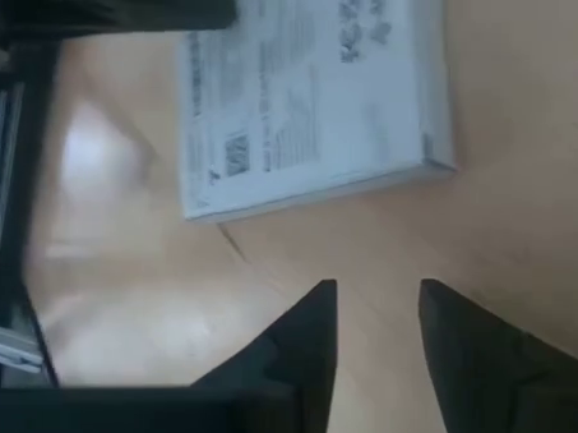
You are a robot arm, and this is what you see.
**Range to the box seen at x=309, y=96?**
The box seen at x=309, y=96 sits about 0.138 metres away.

**For the next grasp on the box seen at x=309, y=96, shift left or shift right?**
My answer: left.

**tell me up or down in the wrist image to point at the box seen at x=309, y=96**
Up, in the camera frame.

